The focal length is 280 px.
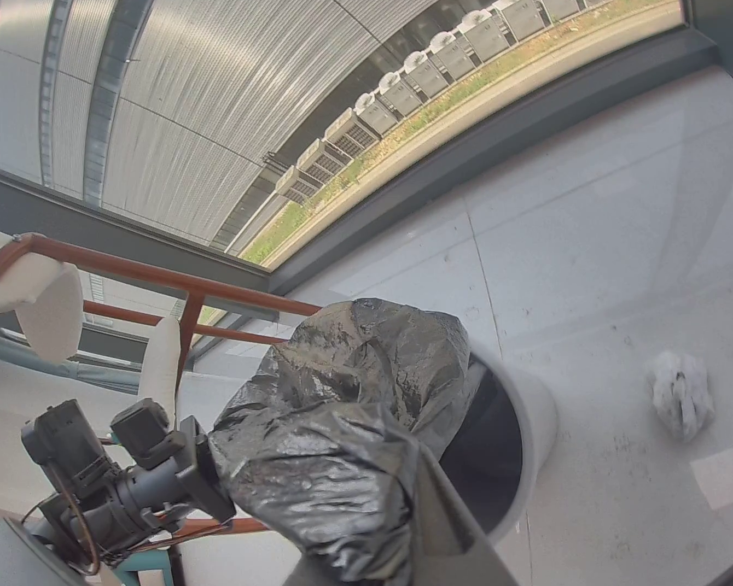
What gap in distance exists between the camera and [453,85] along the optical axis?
0.48m

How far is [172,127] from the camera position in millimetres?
531

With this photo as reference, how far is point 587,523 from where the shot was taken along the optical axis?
0.827 ft

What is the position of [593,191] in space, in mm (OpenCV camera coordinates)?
(378, -177, 374)

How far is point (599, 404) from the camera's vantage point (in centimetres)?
30.0

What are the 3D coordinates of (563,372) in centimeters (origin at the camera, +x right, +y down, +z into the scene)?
(29.0, 11.9, 35.2)

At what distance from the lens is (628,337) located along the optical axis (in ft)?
0.96

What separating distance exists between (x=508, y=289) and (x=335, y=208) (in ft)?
1.75

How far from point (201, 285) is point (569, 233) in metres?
0.62

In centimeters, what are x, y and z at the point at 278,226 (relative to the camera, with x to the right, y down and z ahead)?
(-28.7, -21.3, 89.4)

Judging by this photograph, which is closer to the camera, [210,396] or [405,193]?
[405,193]

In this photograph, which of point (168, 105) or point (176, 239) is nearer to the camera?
point (168, 105)

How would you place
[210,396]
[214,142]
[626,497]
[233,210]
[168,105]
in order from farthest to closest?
[210,396] > [233,210] > [214,142] > [168,105] > [626,497]

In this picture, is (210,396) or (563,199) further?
(210,396)

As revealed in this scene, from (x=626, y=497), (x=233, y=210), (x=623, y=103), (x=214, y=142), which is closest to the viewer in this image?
(x=626, y=497)

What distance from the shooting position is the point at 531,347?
397 millimetres

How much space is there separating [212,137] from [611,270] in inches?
32.92

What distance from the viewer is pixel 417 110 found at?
1.834ft

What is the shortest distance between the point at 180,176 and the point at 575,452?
1013 mm

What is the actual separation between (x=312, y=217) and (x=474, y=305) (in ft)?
1.90

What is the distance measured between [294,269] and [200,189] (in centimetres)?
38.2

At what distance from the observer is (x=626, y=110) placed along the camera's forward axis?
33.8 cm

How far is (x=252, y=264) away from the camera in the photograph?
3.394 ft
